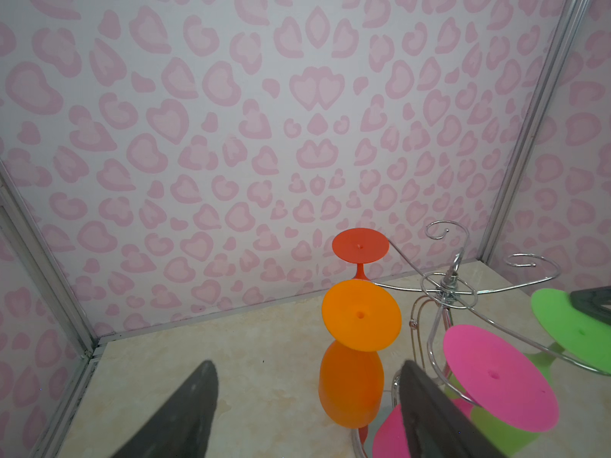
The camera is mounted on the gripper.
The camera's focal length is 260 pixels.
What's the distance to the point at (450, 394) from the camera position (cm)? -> The depth is 19.4 cm.
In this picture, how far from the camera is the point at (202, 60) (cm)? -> Roughly 47.1 cm.
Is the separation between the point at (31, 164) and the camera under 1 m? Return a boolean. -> True
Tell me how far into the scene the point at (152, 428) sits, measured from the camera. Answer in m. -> Depth: 0.064 m.
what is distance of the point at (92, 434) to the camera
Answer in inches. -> Maybe 17.9 in.
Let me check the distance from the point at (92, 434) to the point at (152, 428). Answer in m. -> It comes to 0.598 m.
